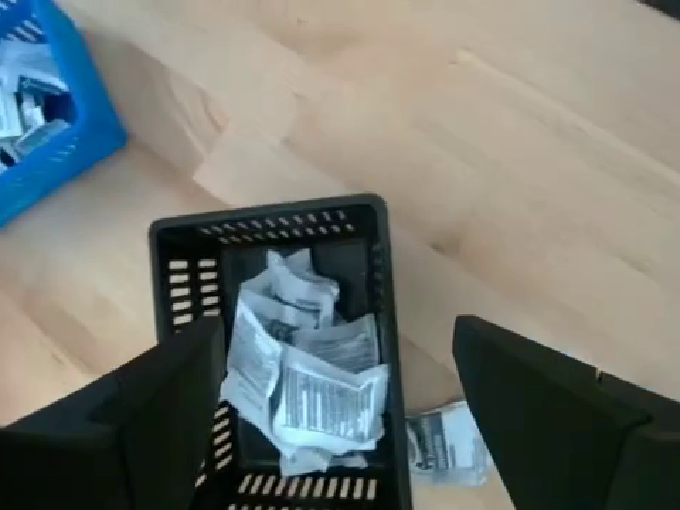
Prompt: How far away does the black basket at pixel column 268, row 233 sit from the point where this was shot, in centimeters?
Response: Roughly 23.4 cm.

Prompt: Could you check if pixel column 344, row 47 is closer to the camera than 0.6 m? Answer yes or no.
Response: Yes.

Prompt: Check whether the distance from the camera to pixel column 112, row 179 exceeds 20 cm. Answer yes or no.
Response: Yes.

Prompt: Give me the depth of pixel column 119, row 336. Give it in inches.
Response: Looks like 10.7 in.

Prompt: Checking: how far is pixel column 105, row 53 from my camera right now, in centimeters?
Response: Pixel column 105, row 53 sits about 27.5 cm away.

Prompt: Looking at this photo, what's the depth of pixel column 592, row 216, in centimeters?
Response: About 23.6 cm.

